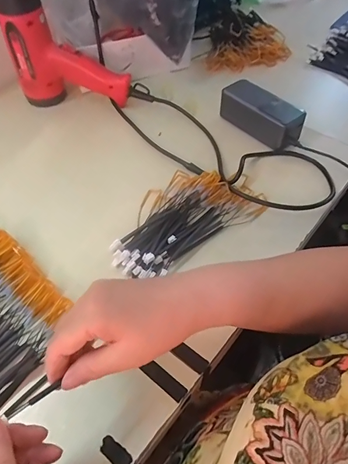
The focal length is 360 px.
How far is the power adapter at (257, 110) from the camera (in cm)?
56.6
